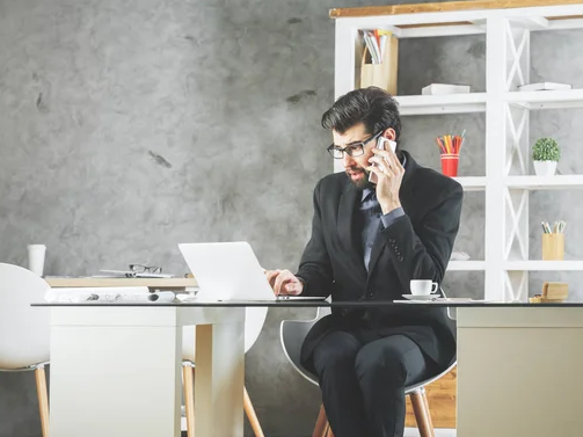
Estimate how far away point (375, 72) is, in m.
4.562
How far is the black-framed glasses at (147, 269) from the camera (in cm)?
508.6
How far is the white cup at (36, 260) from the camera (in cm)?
494.1
